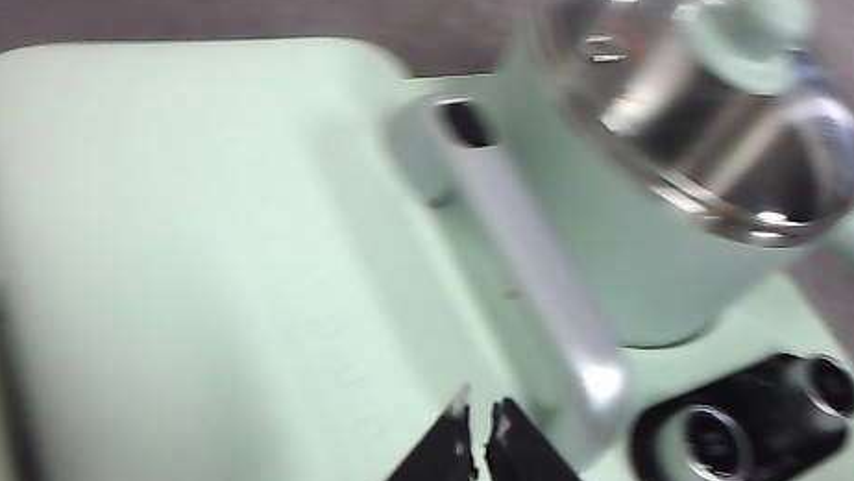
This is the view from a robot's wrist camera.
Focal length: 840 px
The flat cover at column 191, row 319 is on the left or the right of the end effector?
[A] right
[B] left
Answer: [B] left
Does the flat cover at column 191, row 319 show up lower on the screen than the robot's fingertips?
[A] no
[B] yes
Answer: [A] no
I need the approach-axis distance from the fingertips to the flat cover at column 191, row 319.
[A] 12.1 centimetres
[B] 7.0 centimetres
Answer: [A] 12.1 centimetres
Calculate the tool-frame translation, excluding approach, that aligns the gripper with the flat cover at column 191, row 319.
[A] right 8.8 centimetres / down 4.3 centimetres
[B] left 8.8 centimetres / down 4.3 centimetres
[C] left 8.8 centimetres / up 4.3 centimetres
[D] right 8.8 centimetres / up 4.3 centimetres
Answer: [B] left 8.8 centimetres / down 4.3 centimetres
